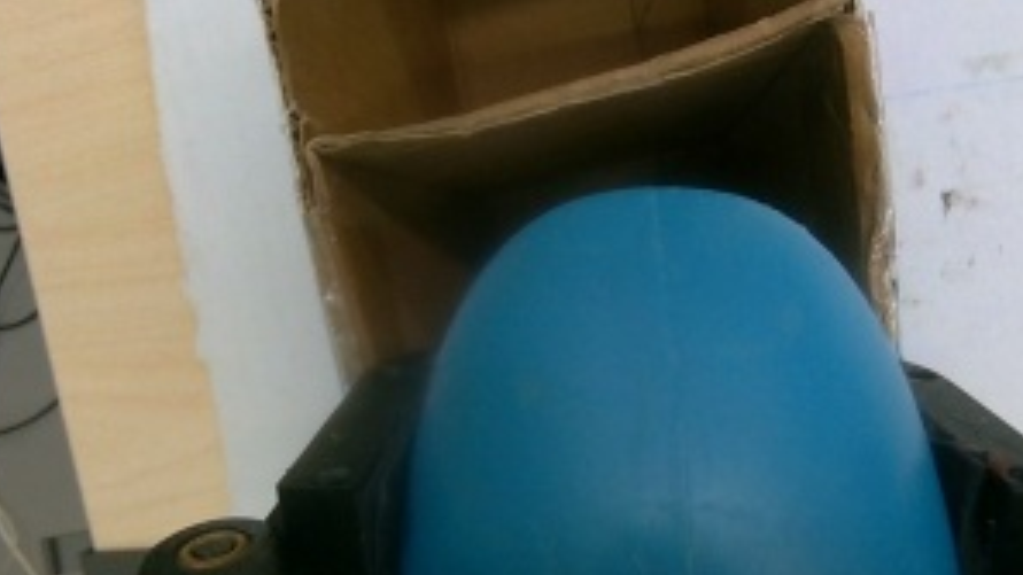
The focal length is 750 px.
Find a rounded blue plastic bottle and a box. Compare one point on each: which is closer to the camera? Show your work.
Rounded blue plastic bottle: pixel (676, 480), depth ≈ 6.7 cm
Box: pixel (518, 74), depth ≈ 28.3 cm
Depths: 6.7 < 28.3
Answer: rounded blue plastic bottle
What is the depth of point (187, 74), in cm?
30.5
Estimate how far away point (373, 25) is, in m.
0.185
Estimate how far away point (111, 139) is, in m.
0.322
